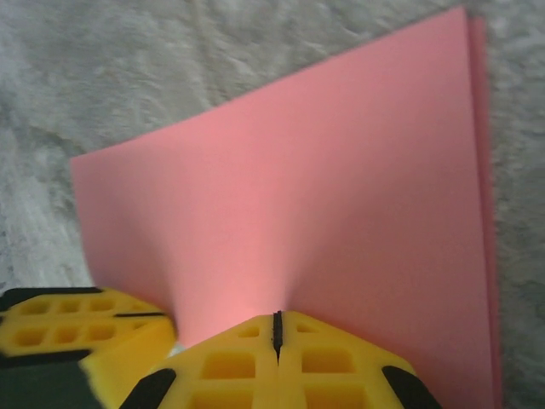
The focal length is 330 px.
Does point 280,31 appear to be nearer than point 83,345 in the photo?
Yes

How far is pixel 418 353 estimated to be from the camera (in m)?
0.071

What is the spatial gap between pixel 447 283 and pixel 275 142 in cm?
5.3

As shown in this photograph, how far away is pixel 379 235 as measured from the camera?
7.3 cm

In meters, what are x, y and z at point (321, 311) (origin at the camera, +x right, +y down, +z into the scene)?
(0.013, 0.028, 0.088)

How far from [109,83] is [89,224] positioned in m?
0.097

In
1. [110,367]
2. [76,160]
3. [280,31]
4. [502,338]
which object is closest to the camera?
[502,338]

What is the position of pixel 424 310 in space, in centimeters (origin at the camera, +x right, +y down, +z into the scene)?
(3.2, 2.2, 6.9)

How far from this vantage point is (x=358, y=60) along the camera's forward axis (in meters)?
0.069

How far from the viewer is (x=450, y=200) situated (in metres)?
0.062

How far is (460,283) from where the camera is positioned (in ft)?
0.208

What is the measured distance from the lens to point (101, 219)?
7.65 inches

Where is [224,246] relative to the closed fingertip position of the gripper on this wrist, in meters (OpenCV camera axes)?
(-0.018, -0.021, 0.021)

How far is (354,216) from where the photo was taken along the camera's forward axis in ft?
0.251

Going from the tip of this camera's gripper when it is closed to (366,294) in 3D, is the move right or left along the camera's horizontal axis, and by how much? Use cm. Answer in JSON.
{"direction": "right", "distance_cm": 2.1}

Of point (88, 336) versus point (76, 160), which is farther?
point (76, 160)

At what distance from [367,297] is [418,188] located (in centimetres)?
2.9

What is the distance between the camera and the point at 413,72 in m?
0.062

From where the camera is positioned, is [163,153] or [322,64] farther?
[163,153]

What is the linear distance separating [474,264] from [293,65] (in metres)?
0.059

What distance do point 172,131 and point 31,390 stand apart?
0.101 m

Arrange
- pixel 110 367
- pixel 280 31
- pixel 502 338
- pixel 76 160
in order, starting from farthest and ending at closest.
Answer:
pixel 76 160 > pixel 110 367 > pixel 280 31 > pixel 502 338

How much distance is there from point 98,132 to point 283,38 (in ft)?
0.439

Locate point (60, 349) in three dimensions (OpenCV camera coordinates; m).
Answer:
(-0.076, 0.052, 0.118)

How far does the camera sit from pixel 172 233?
0.140 metres

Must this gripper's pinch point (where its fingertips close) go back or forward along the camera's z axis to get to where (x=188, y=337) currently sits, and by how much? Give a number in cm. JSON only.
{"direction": "forward", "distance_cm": 5.0}

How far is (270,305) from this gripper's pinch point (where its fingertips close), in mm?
10
